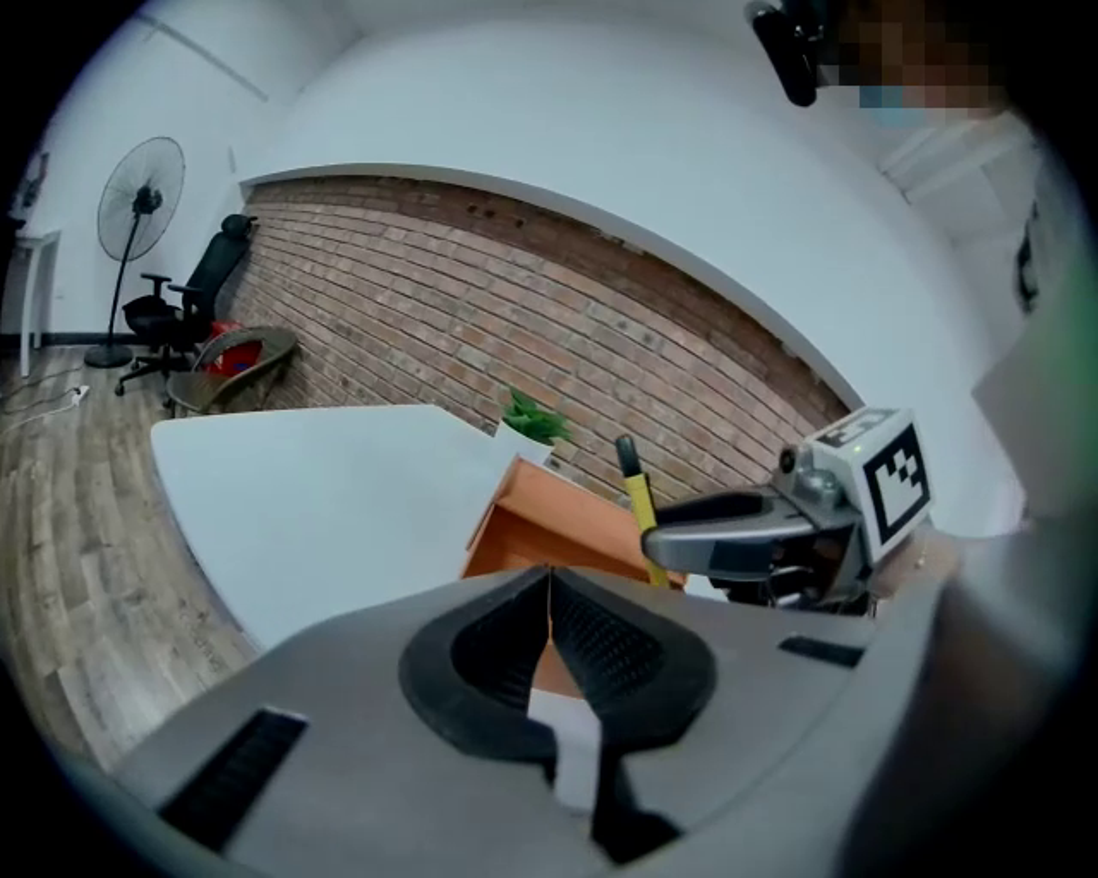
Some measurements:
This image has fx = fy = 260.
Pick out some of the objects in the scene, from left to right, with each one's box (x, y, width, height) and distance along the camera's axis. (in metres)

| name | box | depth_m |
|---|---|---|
| orange box | [463, 458, 184, 125] | 0.254 |
| green potted plant | [494, 388, 77, 77] | 0.419 |

